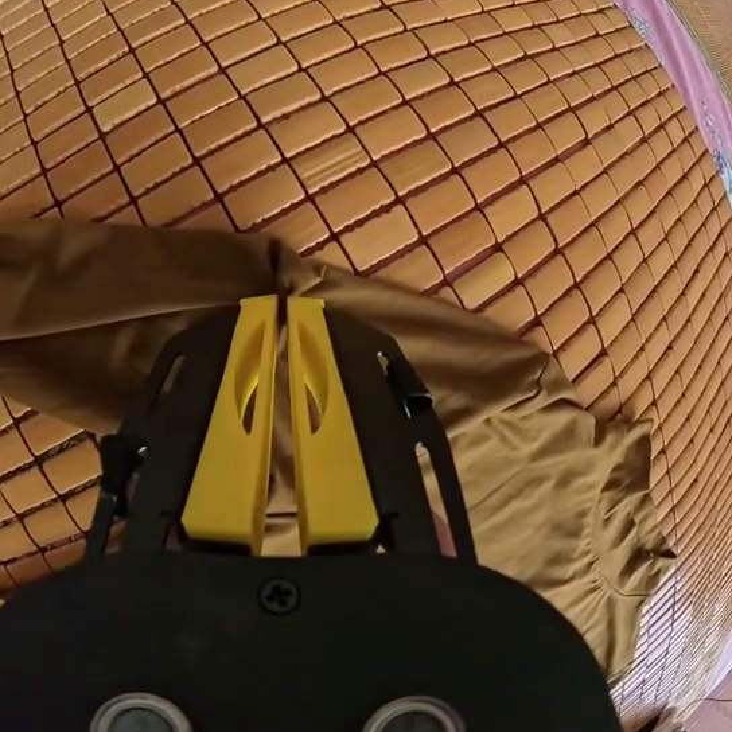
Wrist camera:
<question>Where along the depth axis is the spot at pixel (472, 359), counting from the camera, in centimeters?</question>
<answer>22.4</answer>
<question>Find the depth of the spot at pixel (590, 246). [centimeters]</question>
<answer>25.0</answer>
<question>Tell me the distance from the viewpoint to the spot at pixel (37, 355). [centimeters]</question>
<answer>16.2</answer>
